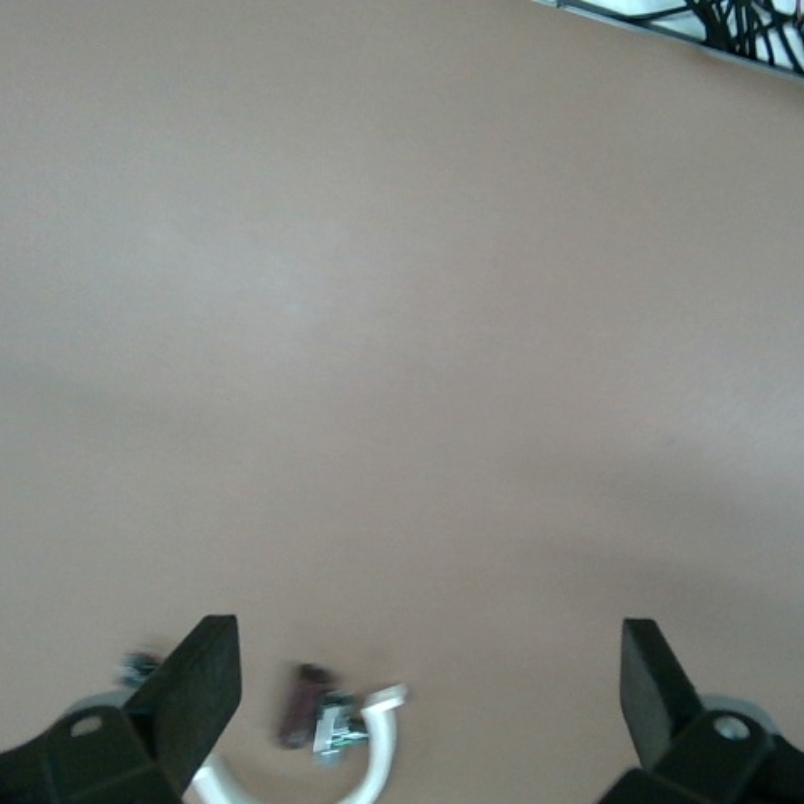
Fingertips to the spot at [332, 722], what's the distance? 429 millimeters
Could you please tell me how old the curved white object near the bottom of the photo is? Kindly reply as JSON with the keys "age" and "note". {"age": null, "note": "The photo can't show how old it is."}
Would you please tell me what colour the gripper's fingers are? The gripper's fingers are black.
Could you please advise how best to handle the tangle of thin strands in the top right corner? Gently, without pulling or snagging them.
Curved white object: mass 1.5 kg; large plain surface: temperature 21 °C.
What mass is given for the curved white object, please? 1.5 kg
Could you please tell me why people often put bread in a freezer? Freezing bread helps it keep for longer without going mouldy.
